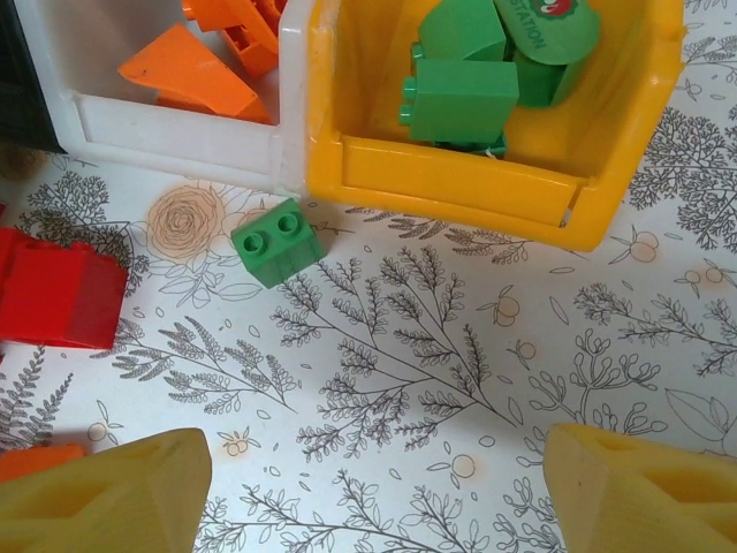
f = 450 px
Operator: When you look at this photo, can you tell me which of the two, the surface at (97,145) or the orange-yellow container at (461,173), is positioned farther away from the camera that took it?
Robot: The surface at (97,145)
Operator: Report the depth value at the loose green lego at (278,241). [cm] A rough figure will do.
Robot: 19 cm
Operator: Compute the norm of the vector from the white container at (173,131) to the loose green lego at (278,241). [cm] A rough figure will do.
Robot: 7 cm
Operator: Work out how far the orange-yellow container at (461,173) is from the red lego at (62,294). [cm] A rough figure will do.
Robot: 17 cm
Operator: Can you tell me which is farther away, the surface at (96,500) or the red lego at (62,294)?
Robot: The red lego at (62,294)
Operator: Depth reading at the surface at (491,217) (cm)? A rough figure will do.
Robot: 18 cm
